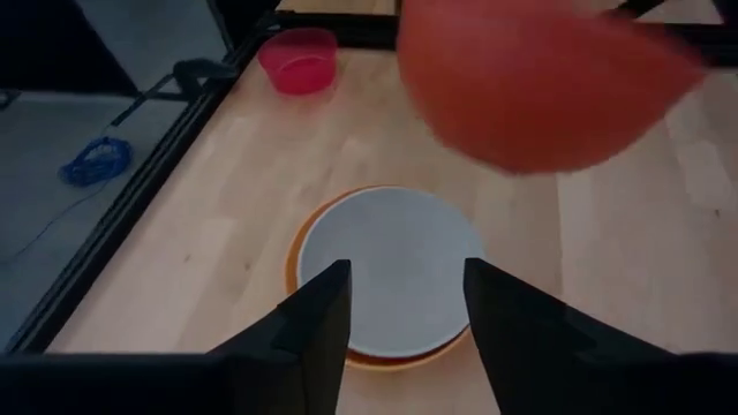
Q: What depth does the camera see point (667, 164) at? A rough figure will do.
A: 42 cm.
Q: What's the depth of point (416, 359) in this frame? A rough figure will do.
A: 26 cm.
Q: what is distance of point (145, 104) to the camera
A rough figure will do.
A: 199 cm.
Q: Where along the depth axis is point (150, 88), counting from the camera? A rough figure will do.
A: 200 cm.
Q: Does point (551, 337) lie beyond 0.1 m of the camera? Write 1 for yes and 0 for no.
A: 0
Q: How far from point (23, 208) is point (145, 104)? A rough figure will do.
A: 74 cm.
